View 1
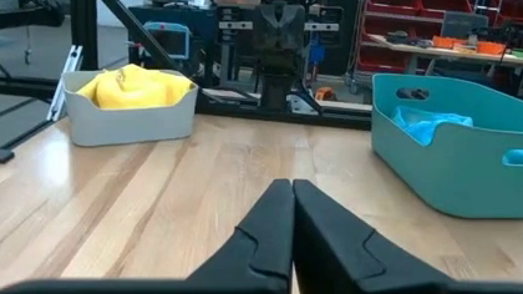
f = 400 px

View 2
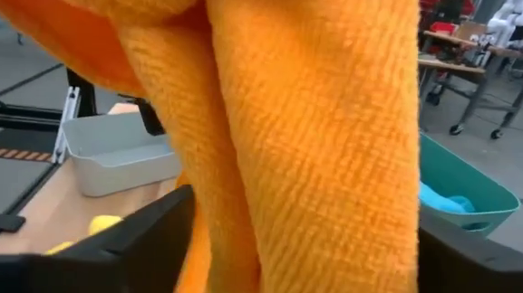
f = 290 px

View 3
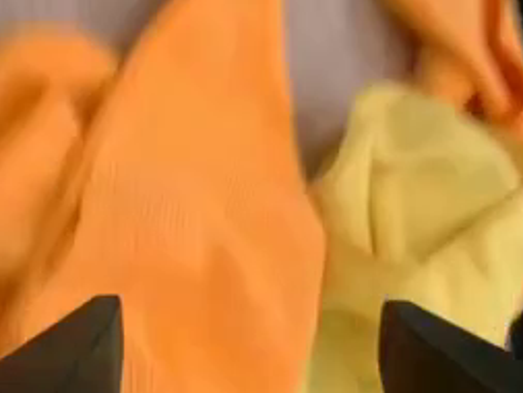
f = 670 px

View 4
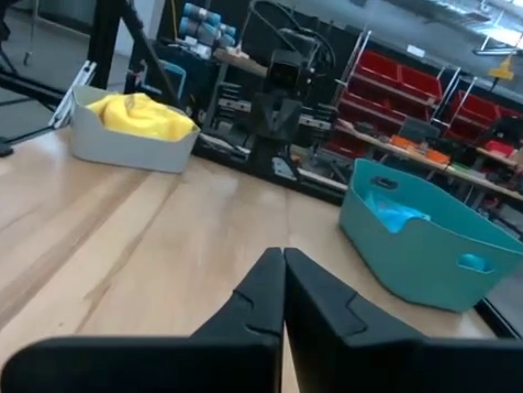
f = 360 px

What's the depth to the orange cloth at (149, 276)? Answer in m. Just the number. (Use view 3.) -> 0.189
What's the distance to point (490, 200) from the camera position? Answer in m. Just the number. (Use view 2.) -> 0.455
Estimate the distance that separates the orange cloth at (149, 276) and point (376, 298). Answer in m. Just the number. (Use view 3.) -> 0.098
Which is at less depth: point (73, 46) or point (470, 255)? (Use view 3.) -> point (73, 46)
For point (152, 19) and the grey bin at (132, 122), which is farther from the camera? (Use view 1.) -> point (152, 19)
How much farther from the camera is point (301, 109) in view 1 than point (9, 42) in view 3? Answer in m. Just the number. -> 0.578
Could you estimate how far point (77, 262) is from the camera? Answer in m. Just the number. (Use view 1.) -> 0.349
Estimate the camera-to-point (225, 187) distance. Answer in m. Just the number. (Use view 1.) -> 0.501
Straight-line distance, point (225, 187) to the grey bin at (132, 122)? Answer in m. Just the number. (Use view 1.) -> 0.189
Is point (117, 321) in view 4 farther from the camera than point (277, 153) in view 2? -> Yes.
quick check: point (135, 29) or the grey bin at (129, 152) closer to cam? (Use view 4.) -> grey bin at (129, 152)
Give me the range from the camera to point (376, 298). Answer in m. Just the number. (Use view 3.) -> 0.252
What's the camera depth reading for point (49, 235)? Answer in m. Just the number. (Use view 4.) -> 0.342
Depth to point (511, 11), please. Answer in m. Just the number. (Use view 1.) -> 3.769
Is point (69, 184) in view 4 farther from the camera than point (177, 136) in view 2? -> Yes.
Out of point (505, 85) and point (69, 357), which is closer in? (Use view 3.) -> point (69, 357)
